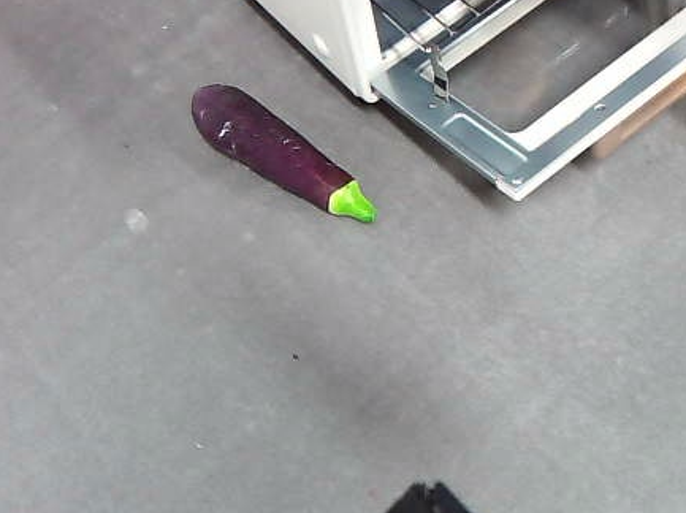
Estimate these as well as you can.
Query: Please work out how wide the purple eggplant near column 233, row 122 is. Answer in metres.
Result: 0.04
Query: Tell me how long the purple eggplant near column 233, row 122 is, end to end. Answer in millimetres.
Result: 165
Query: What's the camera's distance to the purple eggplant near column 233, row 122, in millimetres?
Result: 525
